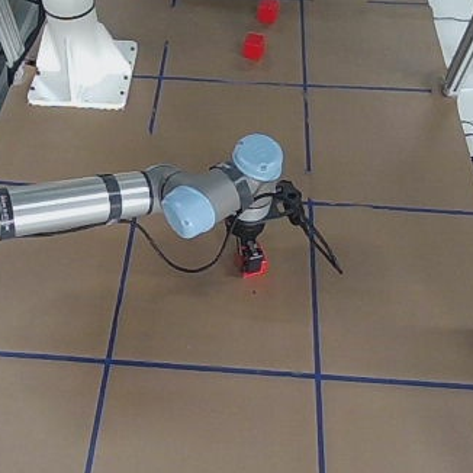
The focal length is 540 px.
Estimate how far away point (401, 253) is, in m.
1.162
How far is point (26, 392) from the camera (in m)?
0.988
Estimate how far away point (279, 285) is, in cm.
111.9
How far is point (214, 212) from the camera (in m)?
0.784
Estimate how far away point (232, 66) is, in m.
1.510
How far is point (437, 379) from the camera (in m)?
1.006
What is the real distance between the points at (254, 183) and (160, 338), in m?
0.411
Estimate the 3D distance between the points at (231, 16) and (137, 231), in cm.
81.5
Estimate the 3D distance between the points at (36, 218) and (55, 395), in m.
0.385
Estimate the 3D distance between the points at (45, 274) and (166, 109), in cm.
54.1
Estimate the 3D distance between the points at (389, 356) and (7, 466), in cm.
71.8
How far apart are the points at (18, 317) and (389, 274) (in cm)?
77.1
